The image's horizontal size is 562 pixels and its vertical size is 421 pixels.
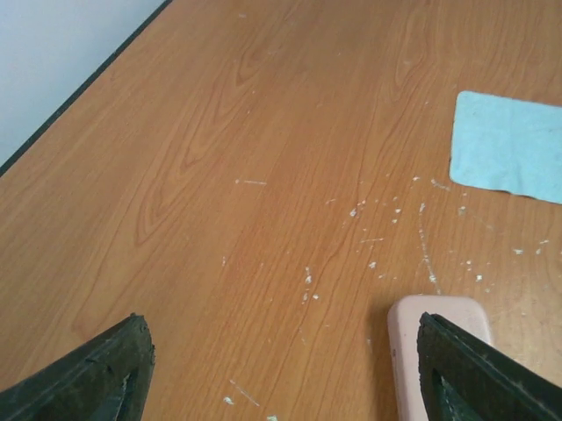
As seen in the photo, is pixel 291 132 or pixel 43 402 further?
pixel 291 132

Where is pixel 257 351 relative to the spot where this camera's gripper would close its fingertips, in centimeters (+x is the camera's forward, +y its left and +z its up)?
(18.4, 1.8, -7.9)

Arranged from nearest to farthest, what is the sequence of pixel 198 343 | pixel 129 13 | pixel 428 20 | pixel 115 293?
pixel 198 343, pixel 115 293, pixel 428 20, pixel 129 13

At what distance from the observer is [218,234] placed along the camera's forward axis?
13.21 inches

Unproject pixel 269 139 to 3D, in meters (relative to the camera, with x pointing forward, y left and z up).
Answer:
(0.394, 0.010, 0.083)

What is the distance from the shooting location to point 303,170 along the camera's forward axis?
36.9 cm

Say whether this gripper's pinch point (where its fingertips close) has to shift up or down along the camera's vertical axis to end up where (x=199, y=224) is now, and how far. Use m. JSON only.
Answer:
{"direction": "up", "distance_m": 0.022}

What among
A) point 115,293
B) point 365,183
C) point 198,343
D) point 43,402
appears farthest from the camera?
point 365,183

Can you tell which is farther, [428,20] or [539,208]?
[428,20]

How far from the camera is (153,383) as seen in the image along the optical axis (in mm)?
271

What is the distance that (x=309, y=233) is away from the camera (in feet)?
1.085

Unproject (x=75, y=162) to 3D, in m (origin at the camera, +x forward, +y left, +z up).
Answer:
(0.394, 0.233, 0.057)

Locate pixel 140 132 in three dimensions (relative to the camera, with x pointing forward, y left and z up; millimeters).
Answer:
(412, 165, 96)

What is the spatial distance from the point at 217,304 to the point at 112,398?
8.77 inches

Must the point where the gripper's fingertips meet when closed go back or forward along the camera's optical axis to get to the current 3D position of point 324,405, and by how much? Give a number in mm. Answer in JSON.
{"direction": "forward", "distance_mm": 162}

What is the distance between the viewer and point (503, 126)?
38.4cm

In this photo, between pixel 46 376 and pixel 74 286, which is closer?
pixel 46 376

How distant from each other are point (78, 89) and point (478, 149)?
1.726 ft

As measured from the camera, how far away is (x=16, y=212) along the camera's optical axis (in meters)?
0.362

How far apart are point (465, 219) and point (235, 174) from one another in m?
0.236

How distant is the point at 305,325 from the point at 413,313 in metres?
0.087

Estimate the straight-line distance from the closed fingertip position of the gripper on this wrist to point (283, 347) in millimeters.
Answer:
200

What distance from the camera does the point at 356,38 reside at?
0.481m

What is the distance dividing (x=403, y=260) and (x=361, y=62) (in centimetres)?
28.0

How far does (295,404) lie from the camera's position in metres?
0.258

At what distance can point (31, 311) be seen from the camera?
1.003ft

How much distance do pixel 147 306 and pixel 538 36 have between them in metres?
0.591
